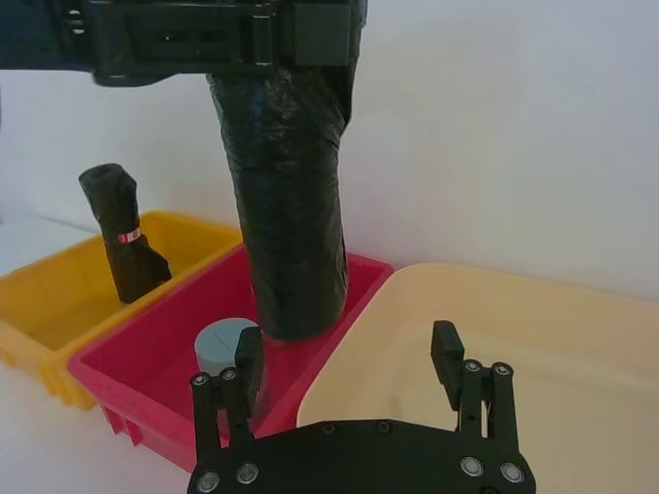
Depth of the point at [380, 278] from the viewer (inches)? About 15.3 inches from the camera.
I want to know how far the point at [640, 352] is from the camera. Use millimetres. About 347 millimetres.
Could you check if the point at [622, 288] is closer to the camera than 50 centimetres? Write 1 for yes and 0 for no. 1
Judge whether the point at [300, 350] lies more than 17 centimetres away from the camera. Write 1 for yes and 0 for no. 1
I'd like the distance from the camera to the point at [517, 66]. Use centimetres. The camera is 31.0 centimetres from the point at [517, 66].
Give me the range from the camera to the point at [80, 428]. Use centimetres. 33.4 centimetres or so.
